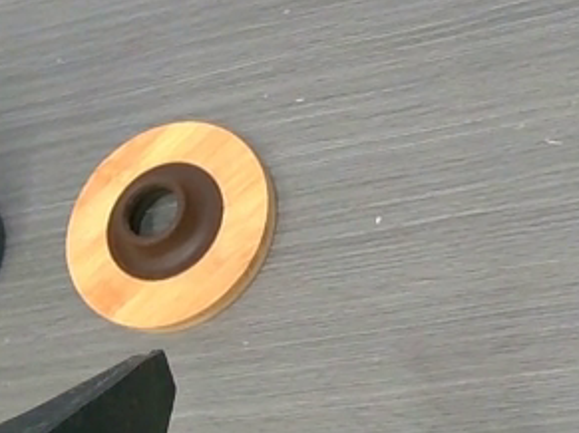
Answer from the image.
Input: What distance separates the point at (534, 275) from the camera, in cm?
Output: around 35.4 centimeters
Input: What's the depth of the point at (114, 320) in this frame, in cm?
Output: around 41.6 centimeters
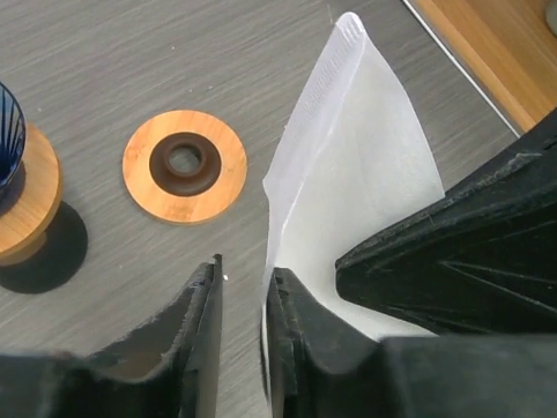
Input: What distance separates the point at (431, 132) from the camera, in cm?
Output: around 51.1 centimeters
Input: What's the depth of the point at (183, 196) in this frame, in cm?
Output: around 42.5 centimeters
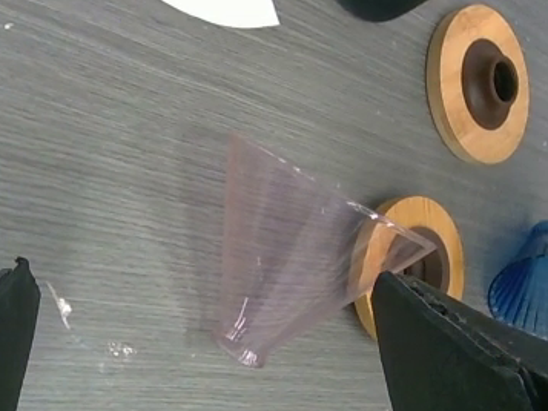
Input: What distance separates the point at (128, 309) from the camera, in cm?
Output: around 28.6 centimeters
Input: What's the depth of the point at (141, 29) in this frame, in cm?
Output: around 29.3 centimeters
